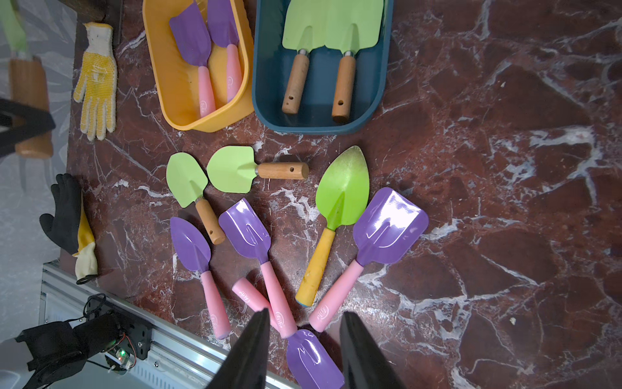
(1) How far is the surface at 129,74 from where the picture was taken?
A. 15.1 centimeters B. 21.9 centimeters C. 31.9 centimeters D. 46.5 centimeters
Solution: D
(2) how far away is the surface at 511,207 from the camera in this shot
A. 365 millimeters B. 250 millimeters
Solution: B
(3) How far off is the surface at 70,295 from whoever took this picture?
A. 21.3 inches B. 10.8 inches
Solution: A
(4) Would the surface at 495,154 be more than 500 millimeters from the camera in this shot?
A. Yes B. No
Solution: B
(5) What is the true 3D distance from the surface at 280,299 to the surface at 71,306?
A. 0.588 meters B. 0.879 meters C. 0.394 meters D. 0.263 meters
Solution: A
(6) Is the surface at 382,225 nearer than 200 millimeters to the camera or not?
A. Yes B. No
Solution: B
